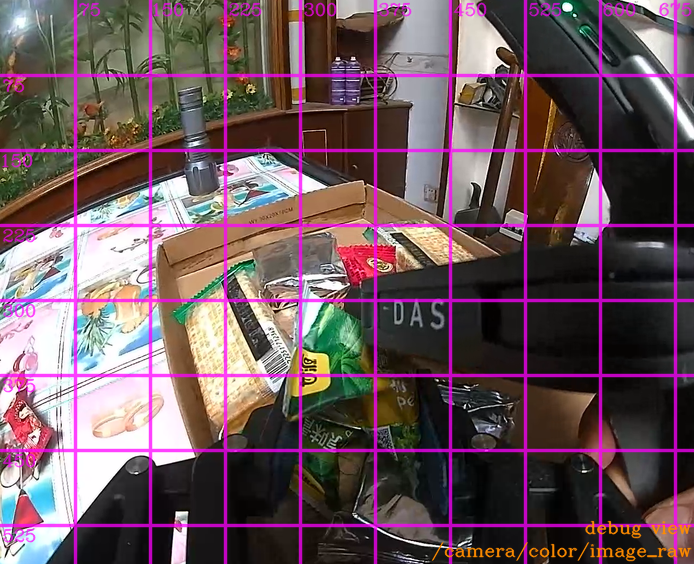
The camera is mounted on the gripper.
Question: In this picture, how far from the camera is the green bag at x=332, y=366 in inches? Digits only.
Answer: 3.7

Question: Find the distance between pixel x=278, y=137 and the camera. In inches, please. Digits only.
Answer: 50.4

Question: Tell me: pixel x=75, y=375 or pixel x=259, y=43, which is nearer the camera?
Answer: pixel x=75, y=375

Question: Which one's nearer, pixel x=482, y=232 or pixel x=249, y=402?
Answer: pixel x=249, y=402

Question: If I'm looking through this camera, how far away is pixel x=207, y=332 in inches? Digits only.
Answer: 6.4

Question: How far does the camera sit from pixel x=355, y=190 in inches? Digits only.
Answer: 12.6

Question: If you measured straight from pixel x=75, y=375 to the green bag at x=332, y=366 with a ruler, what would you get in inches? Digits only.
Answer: 8.3

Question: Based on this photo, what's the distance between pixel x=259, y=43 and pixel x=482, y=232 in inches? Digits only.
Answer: 45.3

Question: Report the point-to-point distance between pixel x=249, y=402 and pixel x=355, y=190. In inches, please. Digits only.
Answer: 9.7

